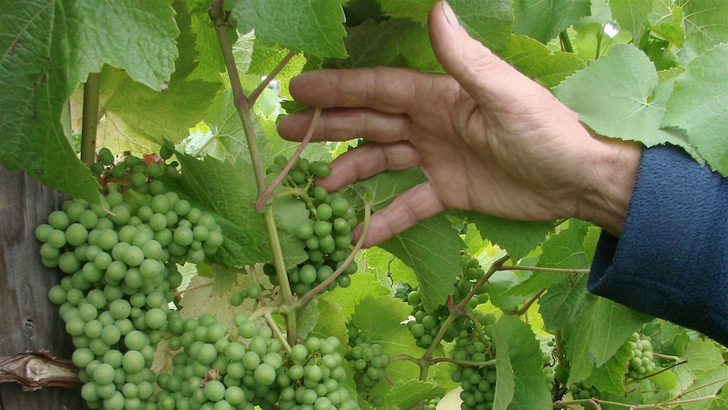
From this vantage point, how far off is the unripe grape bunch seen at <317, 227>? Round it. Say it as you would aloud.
fifty-four centimetres
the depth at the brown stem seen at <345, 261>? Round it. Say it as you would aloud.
fifty-six centimetres
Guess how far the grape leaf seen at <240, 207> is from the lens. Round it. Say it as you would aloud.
fifty-three centimetres
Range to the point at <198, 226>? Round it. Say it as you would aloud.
fifty centimetres
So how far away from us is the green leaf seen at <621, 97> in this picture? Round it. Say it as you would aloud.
sixty centimetres
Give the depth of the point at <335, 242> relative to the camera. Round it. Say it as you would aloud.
fifty-six centimetres
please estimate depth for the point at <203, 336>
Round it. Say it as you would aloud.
forty-eight centimetres
